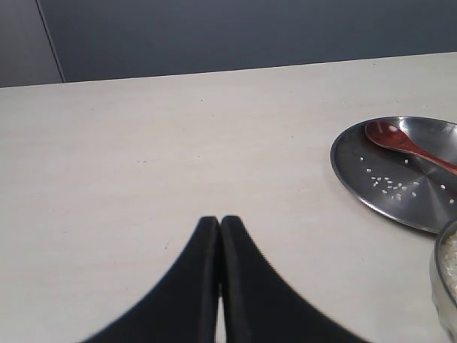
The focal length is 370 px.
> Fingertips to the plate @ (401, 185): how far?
0.346 m
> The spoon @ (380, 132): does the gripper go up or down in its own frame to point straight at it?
down
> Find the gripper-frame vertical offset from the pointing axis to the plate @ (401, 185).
down: 0.109 m
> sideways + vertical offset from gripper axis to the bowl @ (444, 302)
right: 0.143 m, then down: 0.103 m
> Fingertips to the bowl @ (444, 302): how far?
0.195 m
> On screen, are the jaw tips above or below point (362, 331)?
above
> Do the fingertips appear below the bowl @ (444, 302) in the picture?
no
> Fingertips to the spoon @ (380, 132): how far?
0.413 m
